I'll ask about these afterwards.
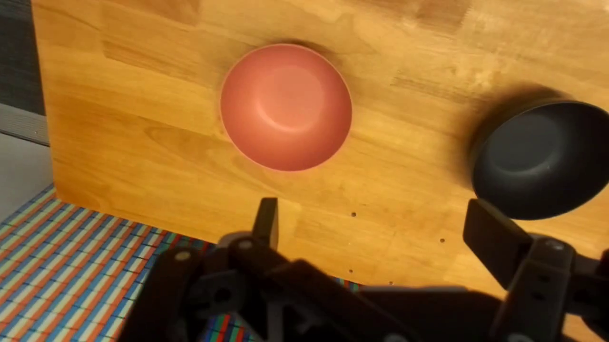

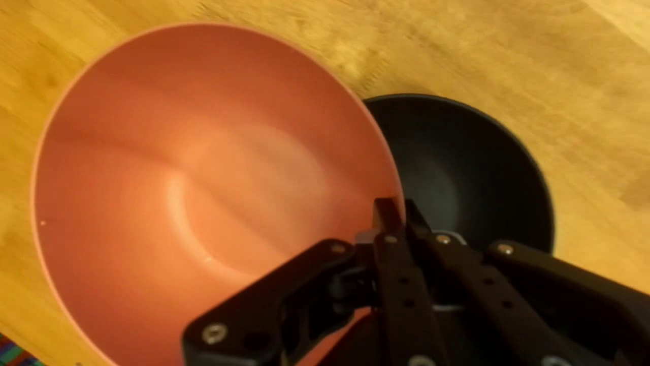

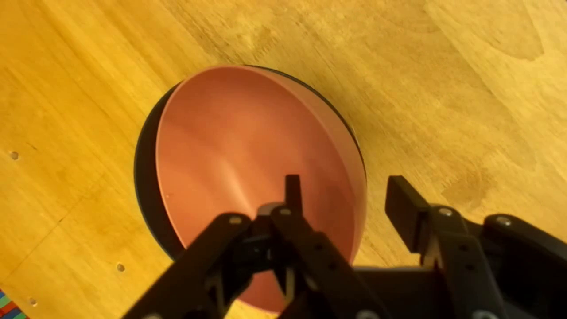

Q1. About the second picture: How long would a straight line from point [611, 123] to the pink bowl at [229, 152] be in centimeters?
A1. 25.2 centimetres

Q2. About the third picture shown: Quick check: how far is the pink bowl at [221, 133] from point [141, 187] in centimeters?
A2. 7.6 centimetres

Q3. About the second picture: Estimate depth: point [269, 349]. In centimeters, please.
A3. 8.5 centimetres

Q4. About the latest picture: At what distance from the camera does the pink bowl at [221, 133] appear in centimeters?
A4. 27.6 centimetres

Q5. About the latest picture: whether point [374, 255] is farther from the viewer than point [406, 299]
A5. yes

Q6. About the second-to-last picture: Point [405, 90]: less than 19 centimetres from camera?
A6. no

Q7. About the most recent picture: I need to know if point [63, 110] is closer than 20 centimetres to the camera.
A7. no

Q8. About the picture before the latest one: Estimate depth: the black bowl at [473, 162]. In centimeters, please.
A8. 25.2 centimetres

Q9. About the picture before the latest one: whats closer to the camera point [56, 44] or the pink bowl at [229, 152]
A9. the pink bowl at [229, 152]

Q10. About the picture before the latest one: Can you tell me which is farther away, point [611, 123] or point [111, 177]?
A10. point [611, 123]

